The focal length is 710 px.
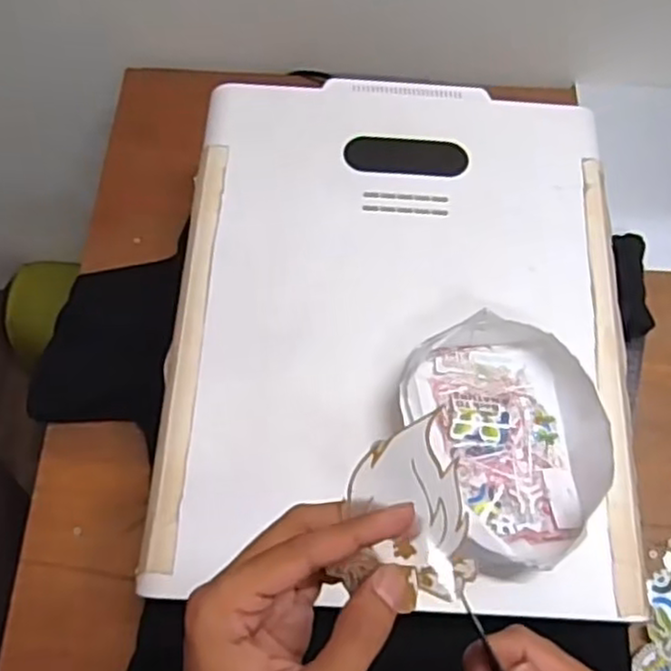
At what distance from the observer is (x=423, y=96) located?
73.7 cm

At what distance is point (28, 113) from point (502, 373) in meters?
1.514

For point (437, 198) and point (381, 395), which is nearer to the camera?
point (381, 395)

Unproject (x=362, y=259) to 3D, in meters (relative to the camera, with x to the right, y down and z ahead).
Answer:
(0.025, -0.070, 0.655)

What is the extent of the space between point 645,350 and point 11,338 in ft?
4.183

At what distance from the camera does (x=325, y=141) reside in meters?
0.707

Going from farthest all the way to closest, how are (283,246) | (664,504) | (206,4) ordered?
(206,4) > (664,504) > (283,246)

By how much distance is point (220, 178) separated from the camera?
27.15 inches

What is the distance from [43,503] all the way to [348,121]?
494mm

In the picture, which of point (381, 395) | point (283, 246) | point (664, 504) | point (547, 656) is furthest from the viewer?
point (664, 504)

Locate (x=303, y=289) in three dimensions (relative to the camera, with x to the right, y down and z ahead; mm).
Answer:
(-29, -41, 639)

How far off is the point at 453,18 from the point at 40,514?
945 mm

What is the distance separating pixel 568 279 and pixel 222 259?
1.050ft

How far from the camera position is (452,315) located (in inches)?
24.70

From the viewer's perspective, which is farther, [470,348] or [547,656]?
[470,348]

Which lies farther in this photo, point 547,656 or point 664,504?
point 664,504

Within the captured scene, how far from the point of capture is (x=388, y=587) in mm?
296

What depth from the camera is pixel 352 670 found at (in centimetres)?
27.5

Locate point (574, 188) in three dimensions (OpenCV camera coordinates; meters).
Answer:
(0.234, -0.144, 0.687)

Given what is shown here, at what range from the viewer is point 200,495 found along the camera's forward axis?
0.573 m

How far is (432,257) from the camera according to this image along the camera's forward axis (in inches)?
25.90

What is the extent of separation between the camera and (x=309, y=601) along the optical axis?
33.4cm

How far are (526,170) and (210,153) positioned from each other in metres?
0.313
